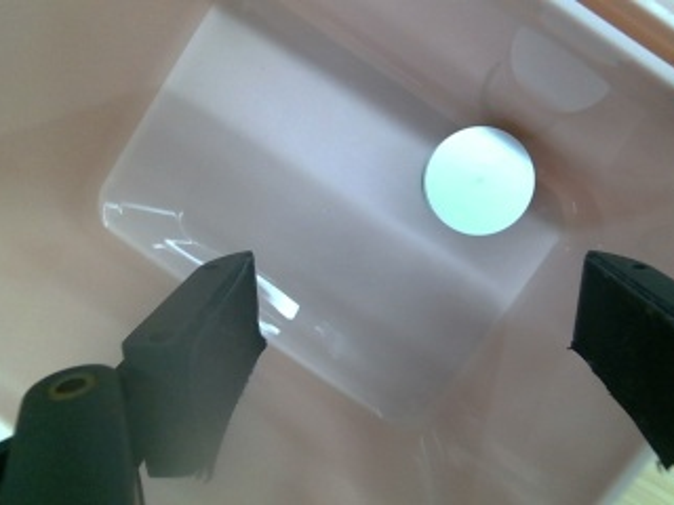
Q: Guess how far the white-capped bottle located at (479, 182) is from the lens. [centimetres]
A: Measured from the camera, the white-capped bottle located at (479, 182) is 16.6cm away.
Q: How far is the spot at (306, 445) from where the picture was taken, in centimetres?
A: In this image, the depth of the spot at (306, 445) is roughly 21.9cm.
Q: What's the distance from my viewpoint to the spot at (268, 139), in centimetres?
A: From the lens, the spot at (268, 139) is about 23.1cm away.
